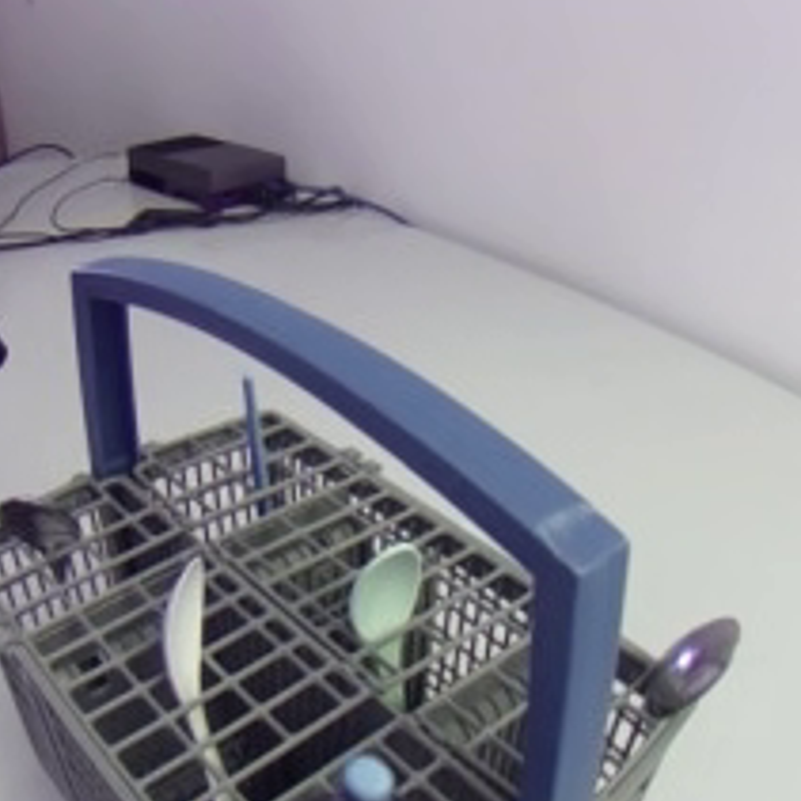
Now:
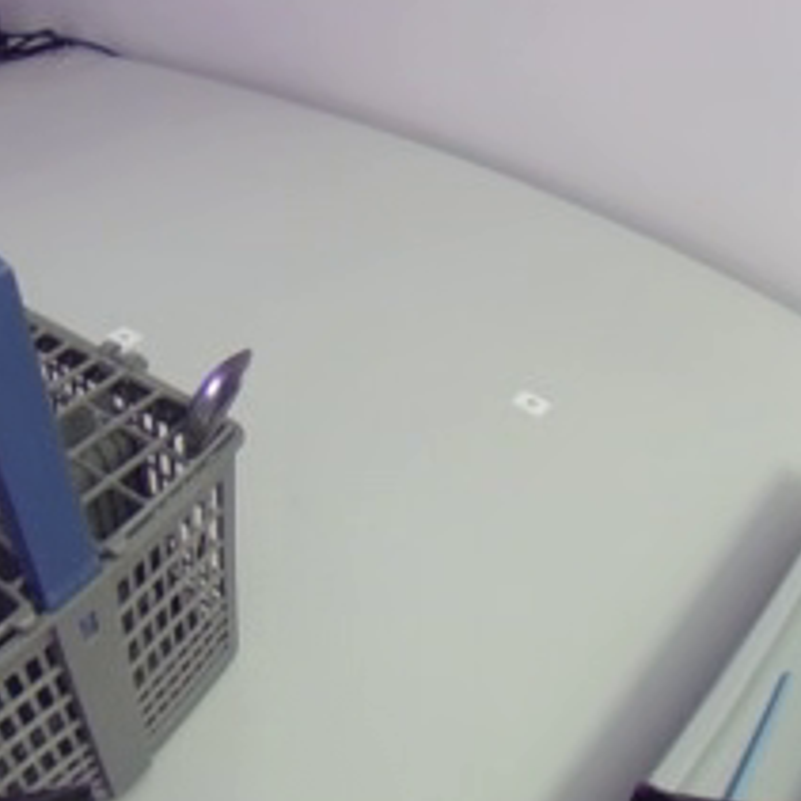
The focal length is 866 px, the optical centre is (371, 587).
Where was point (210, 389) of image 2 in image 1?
[682, 658]
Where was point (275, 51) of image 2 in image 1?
[577, 243]
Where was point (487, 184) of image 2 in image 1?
[789, 406]
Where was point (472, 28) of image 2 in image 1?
[780, 244]
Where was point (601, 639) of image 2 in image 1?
out of view
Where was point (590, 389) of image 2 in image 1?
out of view
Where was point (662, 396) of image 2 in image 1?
out of view
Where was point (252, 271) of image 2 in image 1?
[582, 481]
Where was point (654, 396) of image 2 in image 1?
out of view
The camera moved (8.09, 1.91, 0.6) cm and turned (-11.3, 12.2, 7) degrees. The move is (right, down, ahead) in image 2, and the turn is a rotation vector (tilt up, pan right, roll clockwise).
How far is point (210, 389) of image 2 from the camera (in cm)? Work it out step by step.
In image 1: (682, 658)
Lens distortion: too large to triangulate
Depth: about 22.9 cm
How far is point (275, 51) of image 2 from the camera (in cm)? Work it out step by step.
In image 1: (577, 243)
Lens distortion: too large to triangulate
Depth: about 72.0 cm
